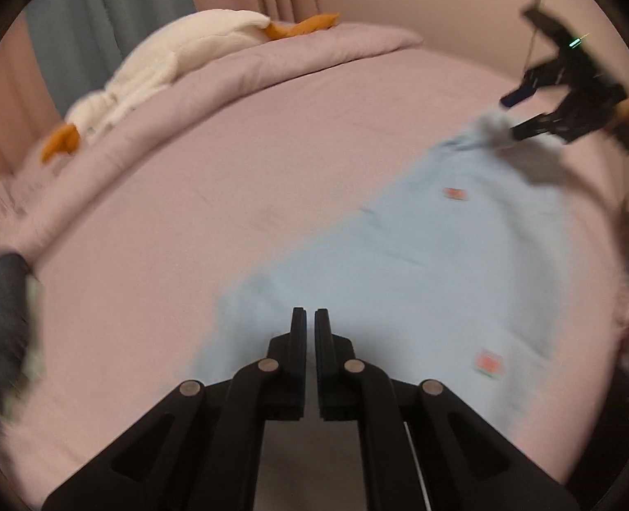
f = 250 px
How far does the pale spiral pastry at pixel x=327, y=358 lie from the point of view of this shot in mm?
Not in view.
Give a pixel on the bed, and its distance along the optical axis in mm.
x=269, y=169, 261 millimeters
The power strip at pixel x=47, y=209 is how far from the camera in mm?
Not in frame.
Find a pink duvet roll. Give the pixel, then the depth in mm.
x=228, y=79, 373 millimeters
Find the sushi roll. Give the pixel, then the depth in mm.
No sushi roll in this image.
Report the depth value at the spot at pixel x=435, y=306. Answer in mm.
152
